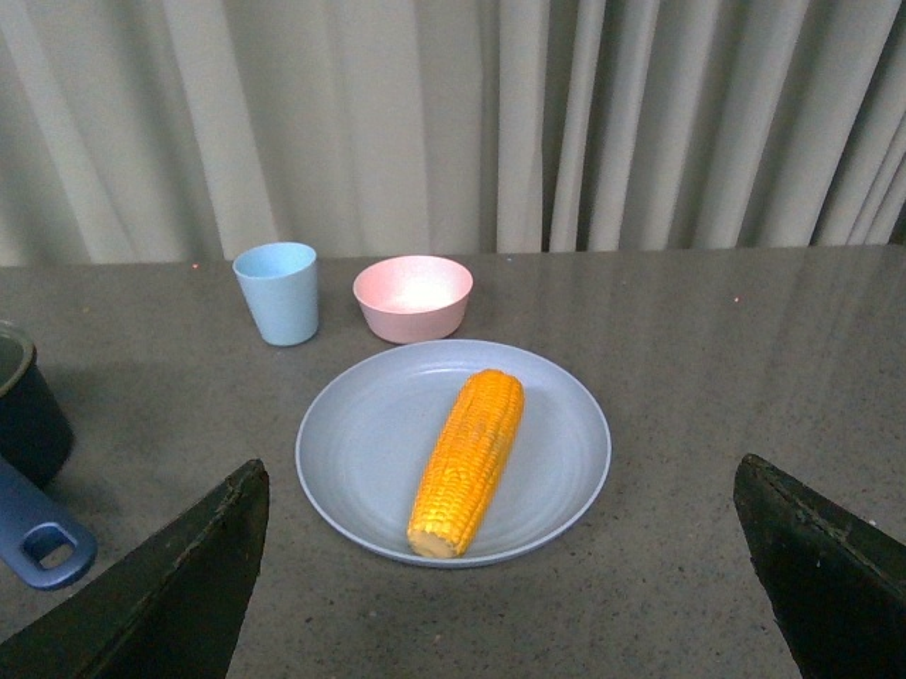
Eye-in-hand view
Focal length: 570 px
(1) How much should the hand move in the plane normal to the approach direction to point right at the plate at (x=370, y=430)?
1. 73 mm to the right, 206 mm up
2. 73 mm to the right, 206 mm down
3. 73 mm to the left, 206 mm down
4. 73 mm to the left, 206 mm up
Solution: 3
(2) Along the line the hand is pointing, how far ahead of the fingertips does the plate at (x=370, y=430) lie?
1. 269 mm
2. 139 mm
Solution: 1
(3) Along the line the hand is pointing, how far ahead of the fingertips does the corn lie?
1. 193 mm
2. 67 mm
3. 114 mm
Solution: 1
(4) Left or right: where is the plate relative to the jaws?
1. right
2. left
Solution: 2
